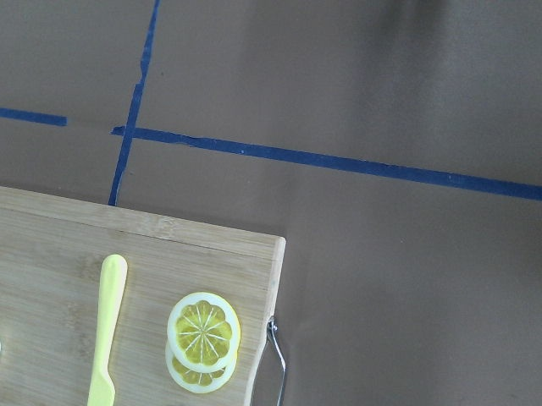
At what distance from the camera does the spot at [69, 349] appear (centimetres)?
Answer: Roughly 33.4 cm.
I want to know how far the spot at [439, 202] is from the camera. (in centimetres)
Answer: About 28.8 cm from the camera.
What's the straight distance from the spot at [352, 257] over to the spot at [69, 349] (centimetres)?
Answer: I get 25.2 cm.
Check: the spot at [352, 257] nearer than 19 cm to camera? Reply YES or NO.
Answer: NO.
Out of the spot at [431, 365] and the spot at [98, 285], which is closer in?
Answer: That would be the spot at [431, 365].
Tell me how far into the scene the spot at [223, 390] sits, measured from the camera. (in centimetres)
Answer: 29.6 cm.
